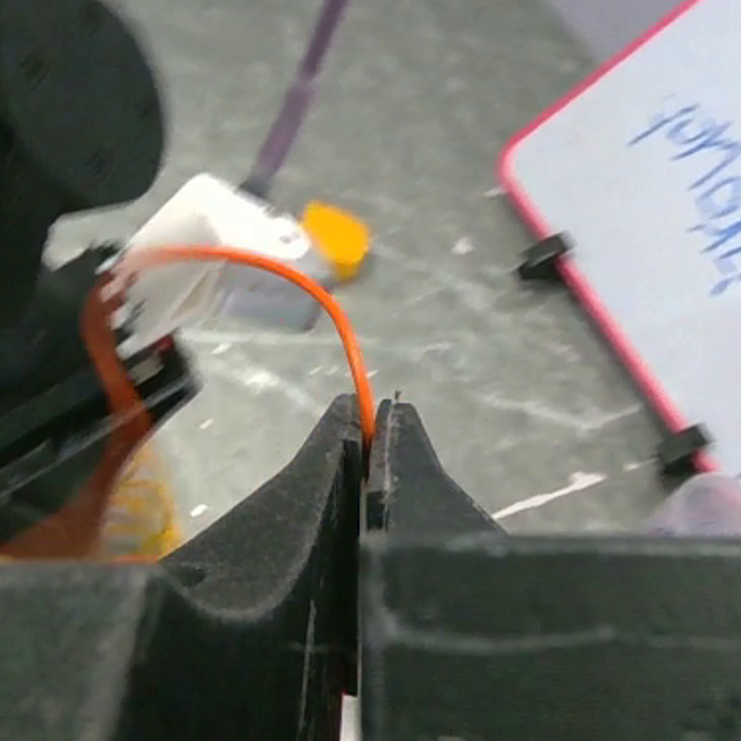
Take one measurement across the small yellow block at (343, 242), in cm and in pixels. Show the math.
Physical size ≈ 4.9 cm
Opposite edges: (316, 202), (360, 266)
Size in pixels = √((360 - 316)² + (266 - 202)²) = 78 px
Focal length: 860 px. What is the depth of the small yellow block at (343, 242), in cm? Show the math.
Depth = focal length × physical size / size in pixels = 860 × 4.9 / 78 = 54.0 cm
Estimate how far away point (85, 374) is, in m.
0.28
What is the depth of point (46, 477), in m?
0.29
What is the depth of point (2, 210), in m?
0.21
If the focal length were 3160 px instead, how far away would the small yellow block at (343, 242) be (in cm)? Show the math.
Depth = focal length × physical size / size in pixels = 3160 × 4.9 / 78 = 198.5 cm
